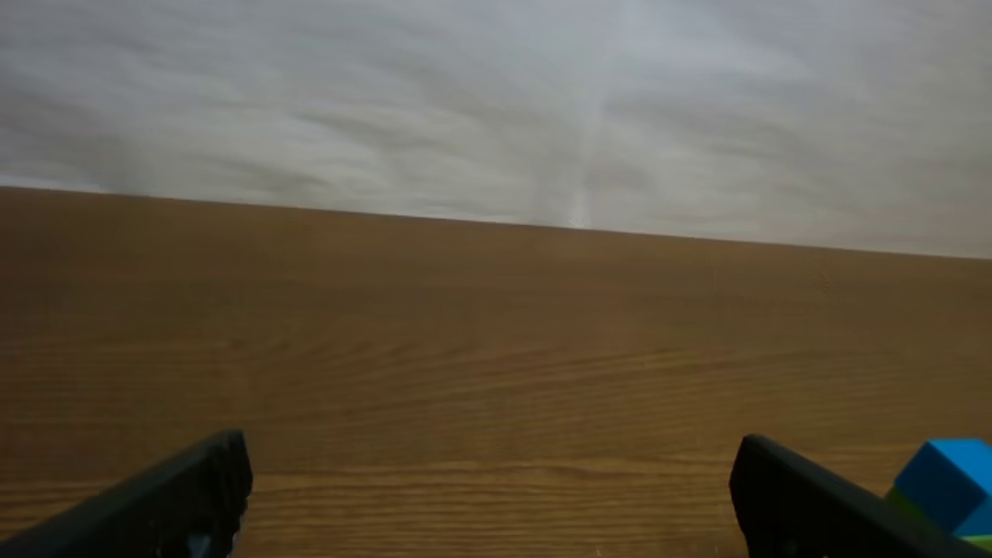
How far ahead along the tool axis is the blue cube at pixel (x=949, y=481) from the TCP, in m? Roughly 0.093 metres ahead of the tips.
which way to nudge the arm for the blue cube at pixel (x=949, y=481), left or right Right, as far as I can tell.
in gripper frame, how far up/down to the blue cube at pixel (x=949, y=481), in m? You'd move 0.096 metres down.
